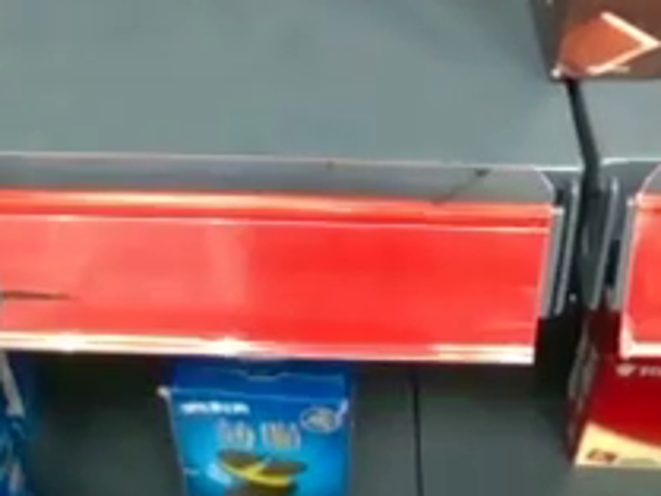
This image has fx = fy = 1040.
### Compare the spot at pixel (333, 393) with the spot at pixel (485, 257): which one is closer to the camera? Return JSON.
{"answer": "spot at pixel (485, 257)"}

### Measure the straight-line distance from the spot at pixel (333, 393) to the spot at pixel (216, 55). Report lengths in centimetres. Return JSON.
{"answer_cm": 30.9}

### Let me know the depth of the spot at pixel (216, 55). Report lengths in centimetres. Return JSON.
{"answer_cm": 27.9}

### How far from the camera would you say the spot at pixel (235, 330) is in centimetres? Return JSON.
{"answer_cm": 25.5}

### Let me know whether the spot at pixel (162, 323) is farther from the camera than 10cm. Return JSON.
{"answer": true}

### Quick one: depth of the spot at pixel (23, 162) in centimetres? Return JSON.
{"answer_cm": 25.2}

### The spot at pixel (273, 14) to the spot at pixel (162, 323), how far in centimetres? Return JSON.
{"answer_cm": 9.5}

